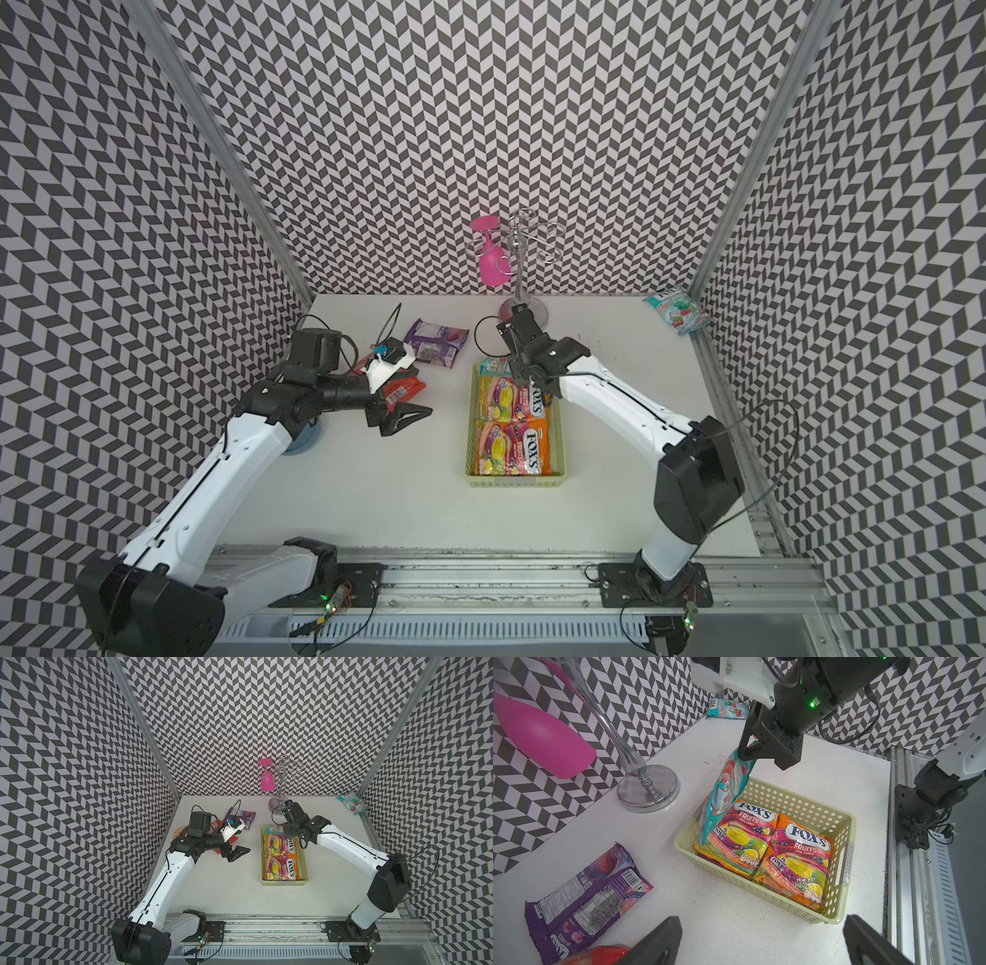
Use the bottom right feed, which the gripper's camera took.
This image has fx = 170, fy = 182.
1. Is the teal bag @ (724, 790) on the left or right of the gripper as seen in the photo?
Left, that's it.
2. How far ahead, along the approach direction, is the teal bag @ (724, 790) from the gripper fingers, in meters?
That'd be 0.167m.
3. What vertical jog, in the gripper's own frame, puts the fingertips in line with the teal bag @ (724, 790), in meters?
About 0.015m up.
